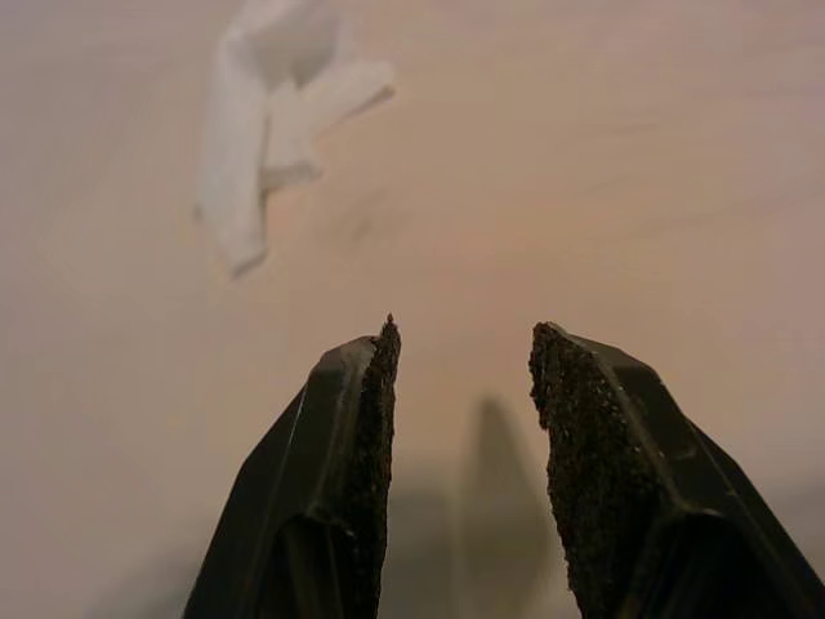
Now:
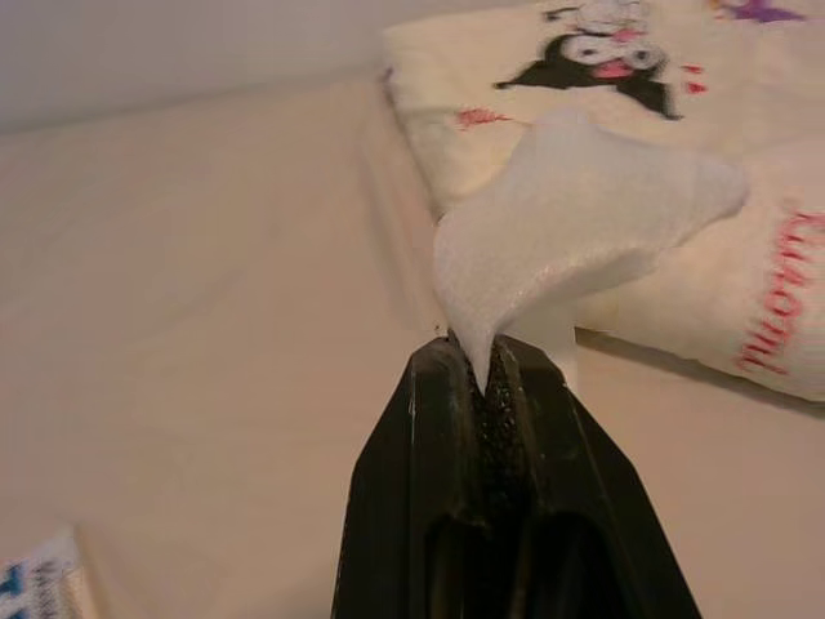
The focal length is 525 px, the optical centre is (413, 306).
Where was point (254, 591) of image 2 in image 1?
[102, 198]
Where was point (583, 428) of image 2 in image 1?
on the gripper
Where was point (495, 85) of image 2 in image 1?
out of view
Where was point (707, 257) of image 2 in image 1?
out of view
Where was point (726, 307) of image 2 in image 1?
out of view
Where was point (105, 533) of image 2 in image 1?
out of view
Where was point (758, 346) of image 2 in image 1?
out of view
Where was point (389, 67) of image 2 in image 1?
out of view
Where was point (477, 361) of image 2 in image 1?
moved
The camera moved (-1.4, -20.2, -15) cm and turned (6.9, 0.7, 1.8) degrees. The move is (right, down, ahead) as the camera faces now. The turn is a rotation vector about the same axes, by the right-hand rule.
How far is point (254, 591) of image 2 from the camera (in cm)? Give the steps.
In image 1: (102, 198)
Lens distortion: small
With the camera's turn undone = (102, 198) rotated by (-6.9, -0.7, -1.8) degrees = (96, 272)
Disparity in y = 272 - 591 = -319 px
Pixels from centre = 272 - 306 = -34 px
Depth = (focal length * move down - pixels from centre * move ahead) / disparity = (525 * (-20.2) - (-34) * (-15)) / (-319) = (-10605 - 510) / (-319) = -11115 / (-319) = 34.8 cm
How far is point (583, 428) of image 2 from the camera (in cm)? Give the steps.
In image 1: it moves with the camera, so can't triangulate
Estimated depth ~ 6.8 cm
